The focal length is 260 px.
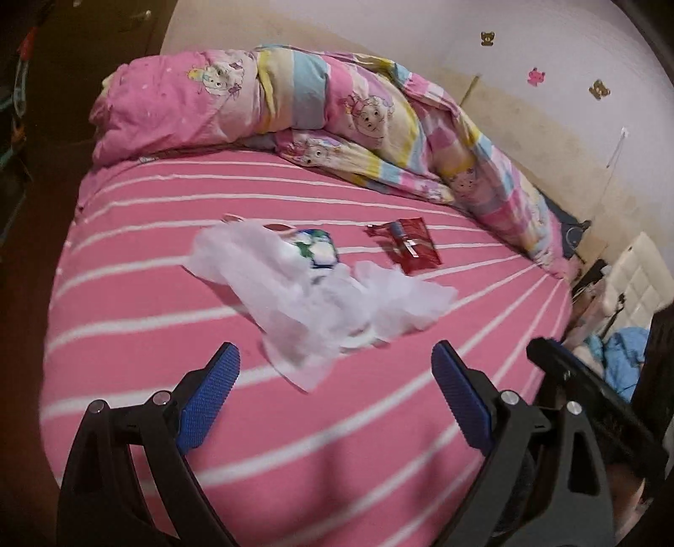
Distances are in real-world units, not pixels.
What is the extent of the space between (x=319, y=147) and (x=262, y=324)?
1.376 feet

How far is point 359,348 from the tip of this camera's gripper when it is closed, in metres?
0.127

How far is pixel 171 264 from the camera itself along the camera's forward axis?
8.80 inches

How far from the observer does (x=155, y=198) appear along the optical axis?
28.1cm

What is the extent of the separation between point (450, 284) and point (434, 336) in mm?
152

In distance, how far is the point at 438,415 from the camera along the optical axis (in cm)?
21.8

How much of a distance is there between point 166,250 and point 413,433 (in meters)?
0.304

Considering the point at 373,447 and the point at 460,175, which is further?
the point at 460,175

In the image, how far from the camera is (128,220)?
0.237m

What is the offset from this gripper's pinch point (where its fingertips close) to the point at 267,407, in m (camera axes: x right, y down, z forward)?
(-0.050, 0.065, 0.041)

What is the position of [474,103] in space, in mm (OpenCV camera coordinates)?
(1103, -1355, 1500)

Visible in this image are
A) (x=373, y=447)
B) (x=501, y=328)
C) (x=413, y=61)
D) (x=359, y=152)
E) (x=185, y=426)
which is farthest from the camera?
(x=413, y=61)

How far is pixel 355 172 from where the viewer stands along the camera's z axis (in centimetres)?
54.0

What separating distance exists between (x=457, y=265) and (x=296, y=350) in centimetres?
39.7

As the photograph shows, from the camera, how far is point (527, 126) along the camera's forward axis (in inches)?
48.01

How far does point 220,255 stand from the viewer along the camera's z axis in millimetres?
227

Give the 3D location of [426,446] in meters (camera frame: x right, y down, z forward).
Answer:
(0.084, 0.159, 0.190)

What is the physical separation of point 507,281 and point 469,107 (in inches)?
70.77

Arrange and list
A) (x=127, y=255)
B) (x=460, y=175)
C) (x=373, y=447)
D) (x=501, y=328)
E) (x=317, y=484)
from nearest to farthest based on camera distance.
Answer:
1. (x=317, y=484)
2. (x=373, y=447)
3. (x=127, y=255)
4. (x=501, y=328)
5. (x=460, y=175)

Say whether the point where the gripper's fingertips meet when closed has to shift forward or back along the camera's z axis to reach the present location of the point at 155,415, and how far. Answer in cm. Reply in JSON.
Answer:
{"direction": "back", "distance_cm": 7.1}

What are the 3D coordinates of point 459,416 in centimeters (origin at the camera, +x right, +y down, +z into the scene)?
(4.7, 5.4, 7.9)

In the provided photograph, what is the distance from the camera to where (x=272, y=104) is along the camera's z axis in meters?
0.423

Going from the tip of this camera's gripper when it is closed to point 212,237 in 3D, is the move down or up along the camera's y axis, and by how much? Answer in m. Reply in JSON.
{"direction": "up", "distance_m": 0.071}

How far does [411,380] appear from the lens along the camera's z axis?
24.0 cm

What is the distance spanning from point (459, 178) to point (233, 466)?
2.792ft

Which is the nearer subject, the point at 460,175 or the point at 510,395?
the point at 510,395

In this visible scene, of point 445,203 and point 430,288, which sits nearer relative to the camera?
point 430,288
